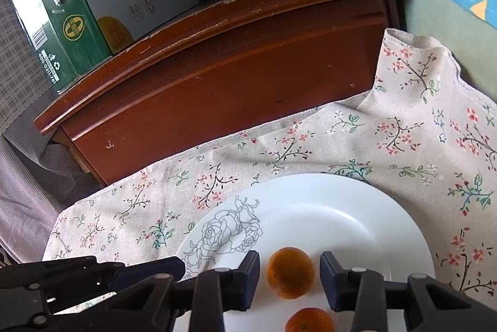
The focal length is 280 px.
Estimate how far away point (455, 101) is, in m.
0.18
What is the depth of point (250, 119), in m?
0.32
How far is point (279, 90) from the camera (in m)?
0.29
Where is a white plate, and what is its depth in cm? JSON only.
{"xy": [314, 213], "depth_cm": 22.9}
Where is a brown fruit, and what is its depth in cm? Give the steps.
Location: (289, 272)
Edge pixels: (268, 283), (311, 262)
Apparent size = √((311 − 268)² + (283 − 262)²) = 48 px
True size ≈ 2.5 cm
Depth = focal length × true size ÷ apparent size = 280 × 2.5 ÷ 48 = 14.6 cm
